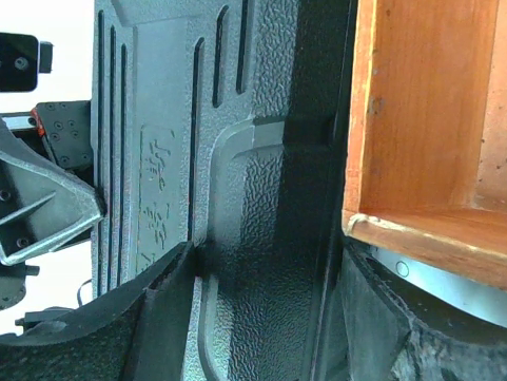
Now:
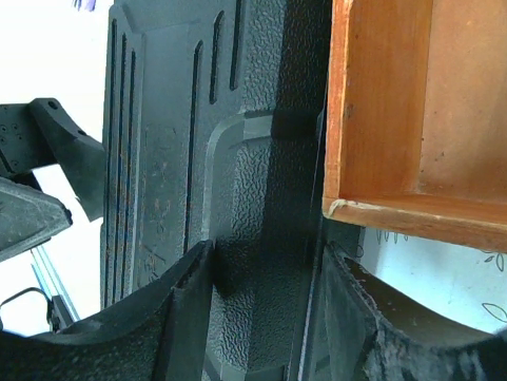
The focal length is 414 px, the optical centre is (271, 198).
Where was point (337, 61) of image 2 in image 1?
[363, 45]
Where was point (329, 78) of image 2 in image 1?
[353, 66]
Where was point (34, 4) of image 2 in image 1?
hidden
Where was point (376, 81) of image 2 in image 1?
[416, 69]
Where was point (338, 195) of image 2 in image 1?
[359, 209]
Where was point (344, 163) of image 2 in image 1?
[367, 169]
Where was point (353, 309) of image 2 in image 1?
on the gripper
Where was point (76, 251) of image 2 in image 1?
hidden
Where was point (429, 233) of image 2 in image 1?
[461, 269]
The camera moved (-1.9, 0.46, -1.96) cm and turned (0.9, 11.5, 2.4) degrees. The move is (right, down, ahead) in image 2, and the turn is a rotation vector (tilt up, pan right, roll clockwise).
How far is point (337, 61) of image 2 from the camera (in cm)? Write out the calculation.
In image 1: (363, 45)
Lens distortion: small
Corrected for the turn = (363, 45) rotated by (-0.9, -11.5, -2.4) degrees = (272, 54)
Parallax in x = 272 - 337 = -65 px
Pixels from centre = 272 - 271 = 1 px
Depth = (focal length · move right - pixels from centre · move ahead) / parallax = (414 · (-1.9) - 1 · (-1.96)) / (-65) = (-786.6 - (-1.96)) / (-65) = -784.64 / (-65) = 12.1 cm
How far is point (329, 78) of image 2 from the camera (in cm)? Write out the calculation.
In image 1: (353, 66)
Lens distortion: small
Corrected for the turn = (353, 66) rotated by (-0.9, -11.5, -2.4) degrees = (263, 74)
Parallax in x = 263 - 329 = -66 px
Pixels from centre = 263 - 271 = -8 px
Depth = (focal length · move right - pixels from centre · move ahead) / parallax = (414 · (-1.9) - (-8) · (-1.96)) / (-66) = (-786.6 - 15.68) / (-66) = -802.28 / (-66) = 12.2 cm
